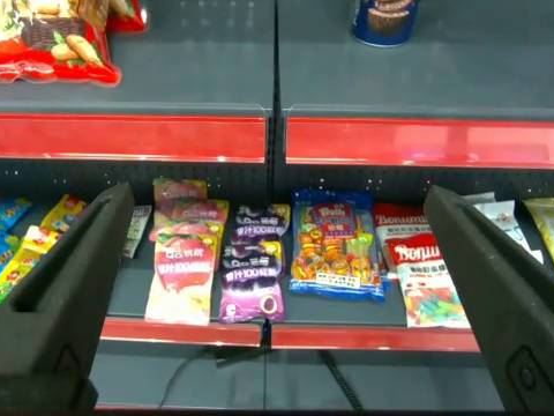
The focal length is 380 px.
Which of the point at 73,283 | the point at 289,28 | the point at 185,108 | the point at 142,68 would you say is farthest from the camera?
the point at 289,28

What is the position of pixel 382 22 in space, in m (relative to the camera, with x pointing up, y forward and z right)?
(0.197, 0.414, 0.112)

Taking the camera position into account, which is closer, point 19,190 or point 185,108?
point 185,108

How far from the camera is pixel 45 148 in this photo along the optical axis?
344mm

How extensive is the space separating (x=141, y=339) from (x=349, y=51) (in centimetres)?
55.0

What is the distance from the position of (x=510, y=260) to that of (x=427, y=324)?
1.972ft

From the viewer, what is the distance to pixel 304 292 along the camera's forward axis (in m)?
0.658

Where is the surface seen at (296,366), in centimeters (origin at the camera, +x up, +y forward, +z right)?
(-39.8, 93.9, 4.6)

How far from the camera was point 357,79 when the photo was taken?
37.8 centimetres

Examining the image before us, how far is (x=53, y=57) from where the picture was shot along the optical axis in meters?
0.358

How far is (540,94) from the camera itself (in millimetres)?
364

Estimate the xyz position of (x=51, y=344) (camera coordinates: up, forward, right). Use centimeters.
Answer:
(-2.7, 7.0, -4.4)

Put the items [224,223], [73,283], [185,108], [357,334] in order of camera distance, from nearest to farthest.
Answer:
[73,283] → [185,108] → [357,334] → [224,223]

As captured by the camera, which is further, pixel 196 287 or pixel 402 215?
pixel 402 215

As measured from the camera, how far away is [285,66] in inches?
15.52

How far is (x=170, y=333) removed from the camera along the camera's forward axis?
2.068ft

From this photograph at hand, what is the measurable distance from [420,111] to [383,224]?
0.444m

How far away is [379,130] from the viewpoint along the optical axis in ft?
1.107

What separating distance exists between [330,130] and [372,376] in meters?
0.795

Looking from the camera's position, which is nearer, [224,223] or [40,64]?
[40,64]

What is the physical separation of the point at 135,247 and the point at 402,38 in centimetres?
56.1

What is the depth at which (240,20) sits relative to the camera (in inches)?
18.83

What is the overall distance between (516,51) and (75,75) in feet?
1.533
